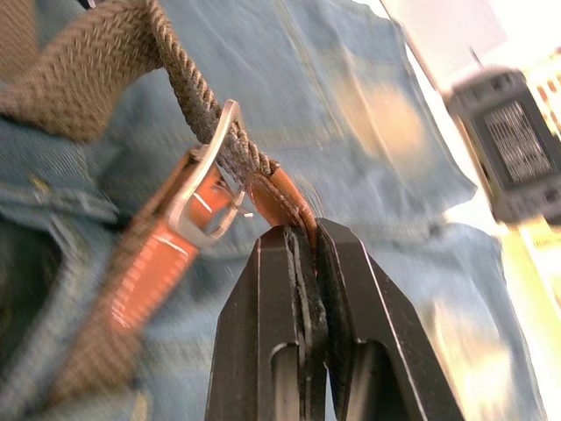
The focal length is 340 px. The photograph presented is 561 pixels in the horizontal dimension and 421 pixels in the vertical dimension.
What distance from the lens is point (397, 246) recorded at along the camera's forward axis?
27.4cm

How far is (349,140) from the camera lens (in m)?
0.304

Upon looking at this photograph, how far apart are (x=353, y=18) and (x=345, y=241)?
385mm

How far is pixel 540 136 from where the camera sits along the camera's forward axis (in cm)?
45.1

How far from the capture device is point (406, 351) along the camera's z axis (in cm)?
5.7

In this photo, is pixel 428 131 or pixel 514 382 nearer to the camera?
pixel 514 382

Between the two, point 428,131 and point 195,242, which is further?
point 428,131

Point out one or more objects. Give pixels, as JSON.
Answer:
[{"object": "silver buckle", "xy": [182, 203]}]

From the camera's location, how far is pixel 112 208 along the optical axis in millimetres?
139

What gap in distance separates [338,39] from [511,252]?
336mm

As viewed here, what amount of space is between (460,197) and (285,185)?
36.3 centimetres

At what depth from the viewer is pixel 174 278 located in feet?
0.360

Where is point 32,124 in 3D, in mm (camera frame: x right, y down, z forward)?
(-84, -28, 117)

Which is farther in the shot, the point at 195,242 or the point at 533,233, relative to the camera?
the point at 533,233

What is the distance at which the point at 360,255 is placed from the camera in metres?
0.072

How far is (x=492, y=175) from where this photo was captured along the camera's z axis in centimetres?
47.5

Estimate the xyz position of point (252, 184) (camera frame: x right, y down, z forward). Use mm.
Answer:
(-7, -6, 91)

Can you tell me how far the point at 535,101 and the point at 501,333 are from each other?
1.026 ft
